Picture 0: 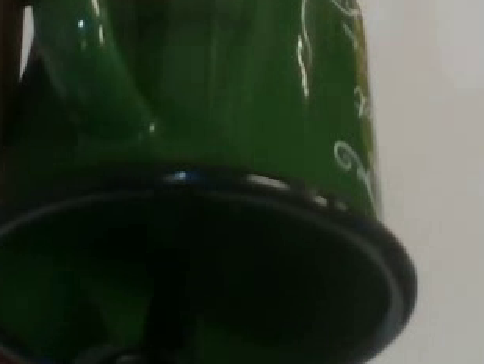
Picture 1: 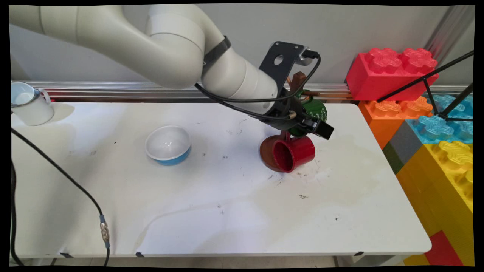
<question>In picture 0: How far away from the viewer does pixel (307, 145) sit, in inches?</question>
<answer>About 6.5 in</answer>
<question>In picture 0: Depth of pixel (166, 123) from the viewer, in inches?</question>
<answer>About 6.3 in</answer>
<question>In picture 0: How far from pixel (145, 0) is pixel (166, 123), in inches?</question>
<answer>About 1.2 in</answer>
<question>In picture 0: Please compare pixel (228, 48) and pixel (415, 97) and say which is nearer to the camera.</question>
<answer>Pixel (228, 48)</answer>
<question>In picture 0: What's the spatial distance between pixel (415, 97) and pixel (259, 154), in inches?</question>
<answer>About 14.4 in</answer>
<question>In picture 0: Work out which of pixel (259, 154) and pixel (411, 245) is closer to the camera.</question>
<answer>Pixel (259, 154)</answer>
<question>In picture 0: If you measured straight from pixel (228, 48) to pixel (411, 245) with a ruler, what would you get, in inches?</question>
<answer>About 12.4 in</answer>
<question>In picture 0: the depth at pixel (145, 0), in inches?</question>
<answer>About 7.0 in</answer>
